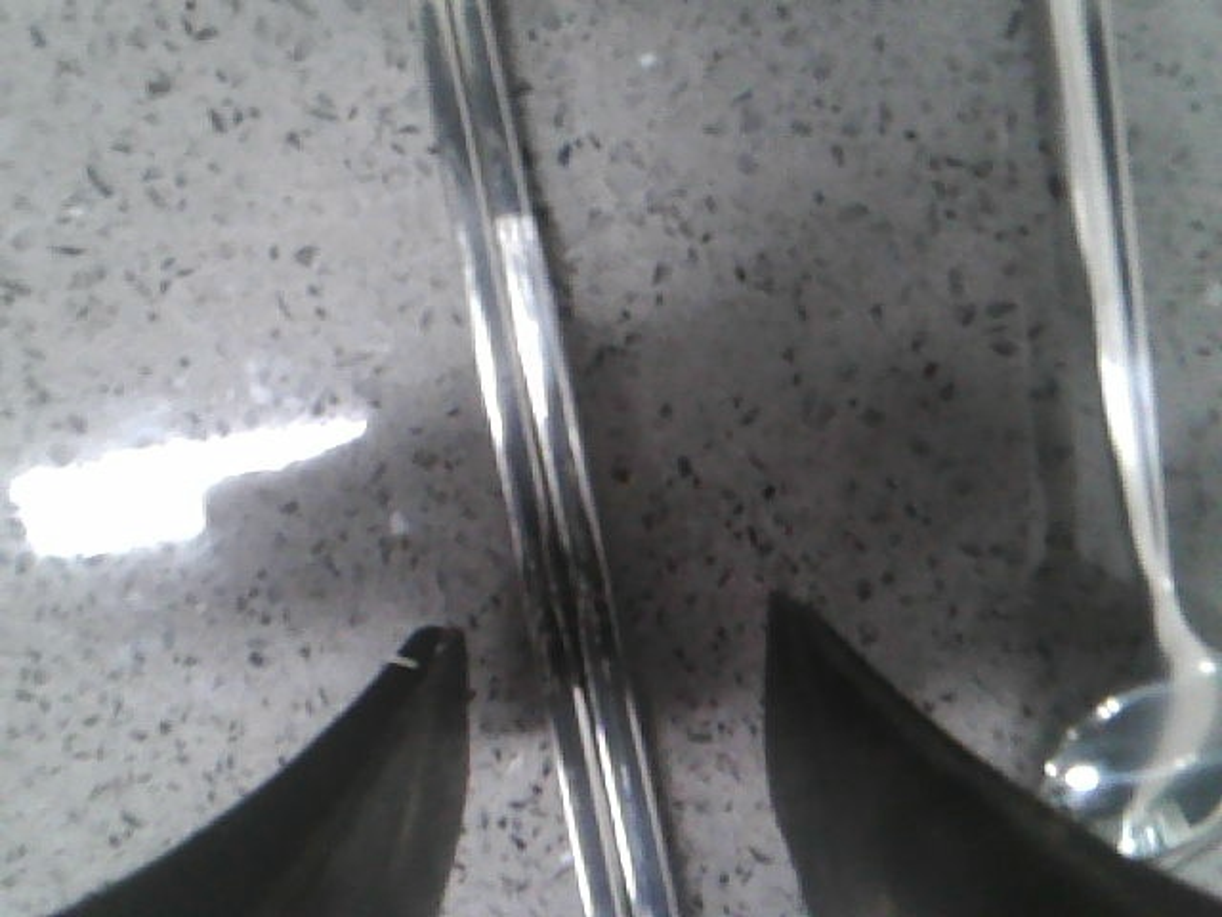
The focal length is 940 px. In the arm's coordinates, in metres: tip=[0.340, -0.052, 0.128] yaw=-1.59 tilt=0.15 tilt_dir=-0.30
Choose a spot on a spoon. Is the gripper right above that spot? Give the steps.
Spoon: pixel (1135, 768)
Where the gripper would land: (623, 643)
Offset right in the image ~ 0.077 m
Offset up in the image ~ -0.026 m
Image right, in the arm's axes = (cos(yaw), sin(yaw)) = (cos(-1.59), sin(-1.59)) = (-0.019, -1.000)
Image up, in the arm's axes = (-sin(yaw), cos(yaw)) = (1.000, -0.019)
Move = offset right * image right + offset up * image up = 0.077 * (-0.019, -1.000) + (-0.026) * (1.000, -0.019) = (-0.027, -0.077) m
Goal = tip + move = (0.340, -0.052) + (-0.027, -0.077) = (0.313, -0.129) m
Distance to move = sqrt((-0.027)**2 + (-0.077)**2) = 0.082 m
Lined up (within 0.02 m)? 0.082 >= 0.02, so no
